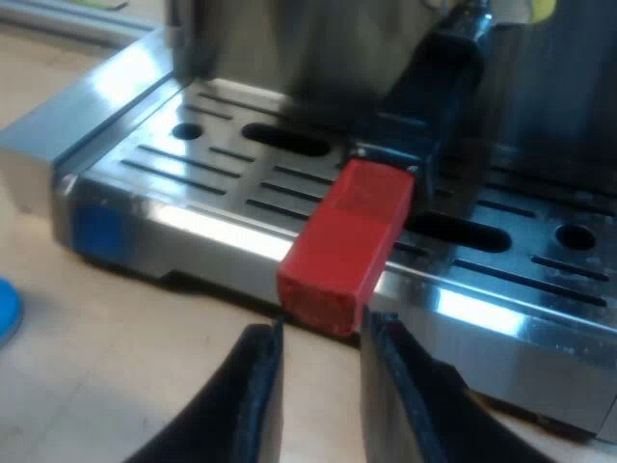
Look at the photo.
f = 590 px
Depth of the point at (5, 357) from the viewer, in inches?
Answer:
Somewhere near 12.0 in.
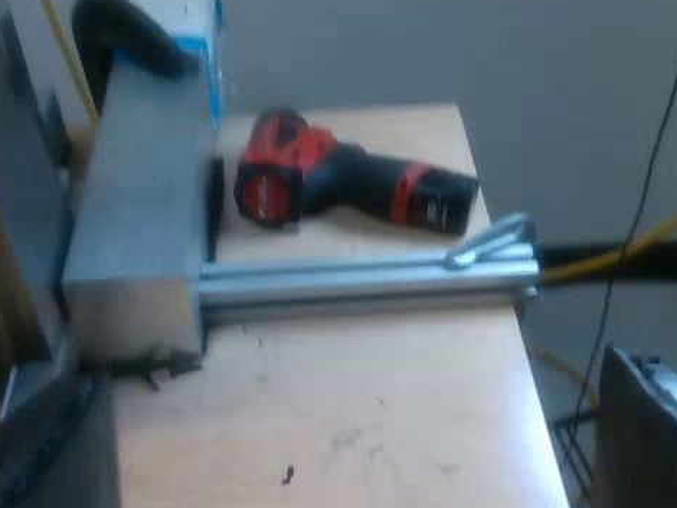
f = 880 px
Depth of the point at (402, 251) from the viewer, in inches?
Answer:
Somewhere near 27.3 in.
